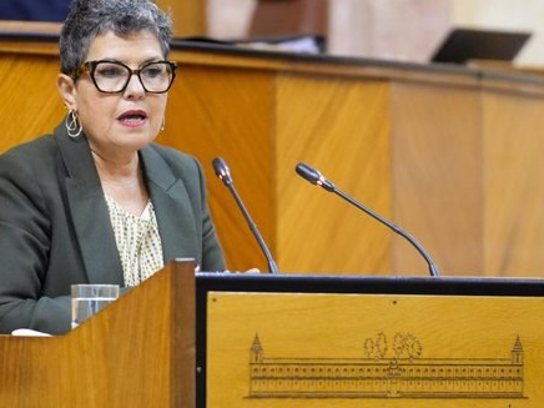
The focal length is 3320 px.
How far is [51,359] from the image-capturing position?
16.0ft

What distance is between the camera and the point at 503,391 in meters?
5.05

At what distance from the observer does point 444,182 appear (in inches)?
379

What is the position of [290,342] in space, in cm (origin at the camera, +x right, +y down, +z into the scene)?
(3, 20, 487)

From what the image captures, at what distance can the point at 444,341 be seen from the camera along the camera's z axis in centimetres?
500

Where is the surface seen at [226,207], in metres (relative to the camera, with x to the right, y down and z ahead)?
(-0.12, 0.01, 8.41)

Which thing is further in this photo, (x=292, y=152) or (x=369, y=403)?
(x=292, y=152)

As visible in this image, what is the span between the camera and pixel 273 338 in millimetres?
4862

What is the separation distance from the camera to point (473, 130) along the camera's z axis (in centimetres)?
985

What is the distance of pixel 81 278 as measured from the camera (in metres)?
5.97

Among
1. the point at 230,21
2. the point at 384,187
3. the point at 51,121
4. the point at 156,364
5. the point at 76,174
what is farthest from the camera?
the point at 230,21

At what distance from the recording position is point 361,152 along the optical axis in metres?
9.04

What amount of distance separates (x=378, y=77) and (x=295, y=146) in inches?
22.1

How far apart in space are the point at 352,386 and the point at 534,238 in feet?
17.8

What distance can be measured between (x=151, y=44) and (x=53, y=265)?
0.47 metres

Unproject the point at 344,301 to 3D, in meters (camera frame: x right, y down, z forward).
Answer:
(0.11, 0.14, 4.93)

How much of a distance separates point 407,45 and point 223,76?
6.70 metres

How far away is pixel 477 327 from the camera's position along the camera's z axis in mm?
5031

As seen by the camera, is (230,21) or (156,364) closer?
(156,364)

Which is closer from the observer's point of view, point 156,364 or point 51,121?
point 156,364

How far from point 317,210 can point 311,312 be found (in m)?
3.88

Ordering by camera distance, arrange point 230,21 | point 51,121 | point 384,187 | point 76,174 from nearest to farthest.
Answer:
point 76,174 < point 51,121 < point 384,187 < point 230,21

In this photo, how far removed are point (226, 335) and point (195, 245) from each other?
1.50 m
